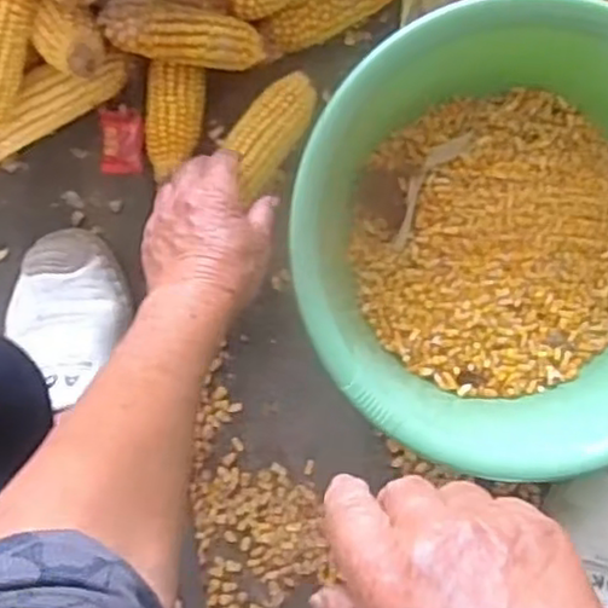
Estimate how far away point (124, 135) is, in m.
0.667
